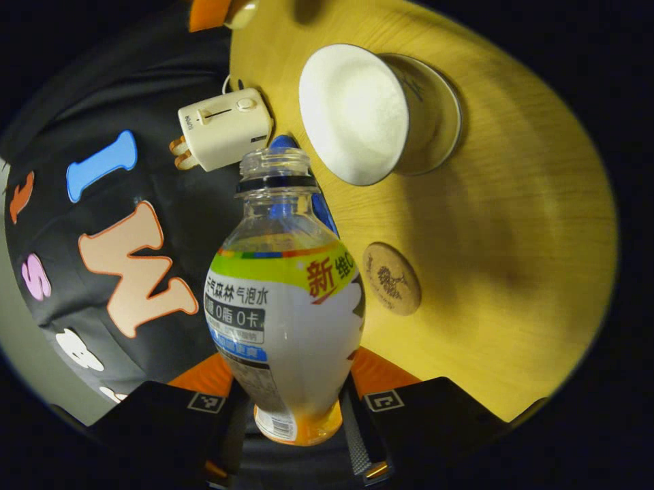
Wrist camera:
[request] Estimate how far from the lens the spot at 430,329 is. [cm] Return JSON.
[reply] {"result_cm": 21.6}
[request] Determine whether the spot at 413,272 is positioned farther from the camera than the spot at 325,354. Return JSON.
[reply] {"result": true}
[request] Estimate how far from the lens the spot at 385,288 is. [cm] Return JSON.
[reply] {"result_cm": 28.3}
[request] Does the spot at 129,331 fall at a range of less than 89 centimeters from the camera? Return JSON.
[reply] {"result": true}
